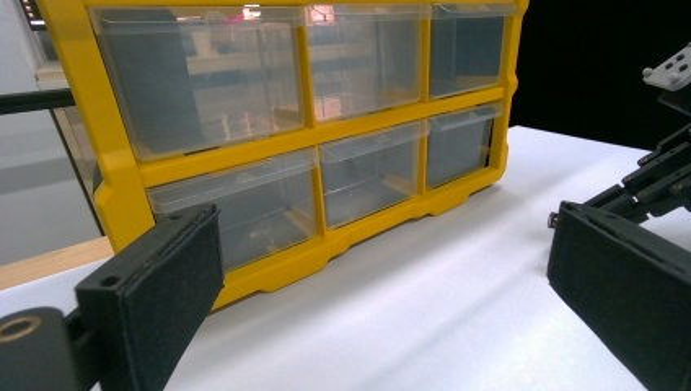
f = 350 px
- Which lies at the greater depth: the spot at <80, 220> or the spot at <33, 269>?
= spot at <80, 220>
- Which of these two is further from the camera: the spot at <87, 220>, the spot at <362, 98>?
= spot at <87, 220>
- Give the depth of the spot at <346, 61> relative to the camera. In centimeters, please. Roughly is fine.
= 27
